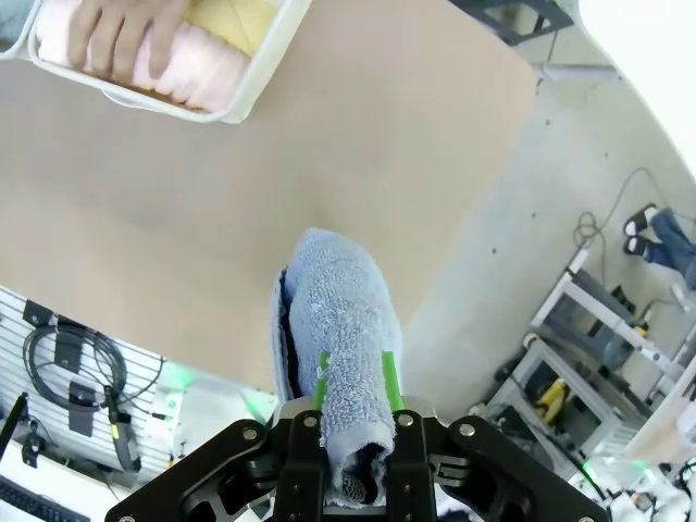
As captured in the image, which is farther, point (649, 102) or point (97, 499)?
point (97, 499)

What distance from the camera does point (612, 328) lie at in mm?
1519

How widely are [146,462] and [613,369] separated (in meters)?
2.092

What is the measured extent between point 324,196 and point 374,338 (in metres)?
0.356

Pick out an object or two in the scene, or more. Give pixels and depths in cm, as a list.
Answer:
- pink towel [201,71]: 30.1 cm

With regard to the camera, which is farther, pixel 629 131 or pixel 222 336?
pixel 629 131

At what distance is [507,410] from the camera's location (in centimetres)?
191.2

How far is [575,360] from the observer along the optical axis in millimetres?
1940

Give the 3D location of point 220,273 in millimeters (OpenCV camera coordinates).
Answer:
(-164, 4, 488)

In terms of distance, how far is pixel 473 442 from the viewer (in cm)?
9.3

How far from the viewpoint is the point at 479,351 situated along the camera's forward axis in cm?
189.0

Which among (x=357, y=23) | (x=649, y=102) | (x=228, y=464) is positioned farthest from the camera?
(x=649, y=102)

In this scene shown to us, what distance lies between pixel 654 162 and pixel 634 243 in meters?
0.490

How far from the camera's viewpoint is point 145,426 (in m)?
0.720

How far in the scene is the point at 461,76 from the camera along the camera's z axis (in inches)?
17.45

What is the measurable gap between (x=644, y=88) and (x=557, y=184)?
3.746 ft

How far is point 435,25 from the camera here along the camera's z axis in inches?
16.14

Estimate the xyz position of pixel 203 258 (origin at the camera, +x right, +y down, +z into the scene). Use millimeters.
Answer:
(-181, -15, 475)
